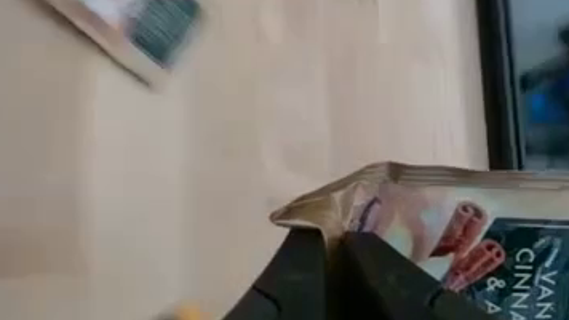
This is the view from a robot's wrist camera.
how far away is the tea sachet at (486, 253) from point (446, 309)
Approximately 5.9cm
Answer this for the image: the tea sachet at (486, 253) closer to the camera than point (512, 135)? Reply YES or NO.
YES
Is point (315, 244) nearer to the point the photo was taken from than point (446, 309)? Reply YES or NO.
NO
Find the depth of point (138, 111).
Approximately 24.1cm
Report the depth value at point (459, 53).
Approximately 38.3cm
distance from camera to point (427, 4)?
Approximately 37.0cm
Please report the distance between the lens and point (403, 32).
Approximately 35.2cm
